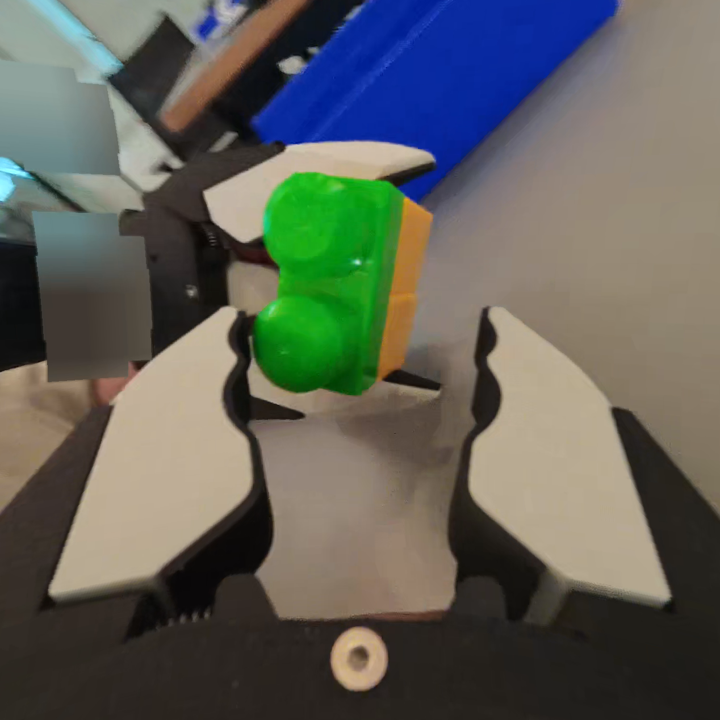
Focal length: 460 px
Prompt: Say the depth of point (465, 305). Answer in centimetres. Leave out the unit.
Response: 28.4

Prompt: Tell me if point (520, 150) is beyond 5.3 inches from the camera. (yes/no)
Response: yes

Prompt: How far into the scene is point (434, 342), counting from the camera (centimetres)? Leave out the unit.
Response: 28.3

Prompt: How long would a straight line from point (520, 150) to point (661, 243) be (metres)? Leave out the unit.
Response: 0.154

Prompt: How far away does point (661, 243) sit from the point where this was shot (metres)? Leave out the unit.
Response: 0.220

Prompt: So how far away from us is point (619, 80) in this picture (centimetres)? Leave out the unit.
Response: 30.4

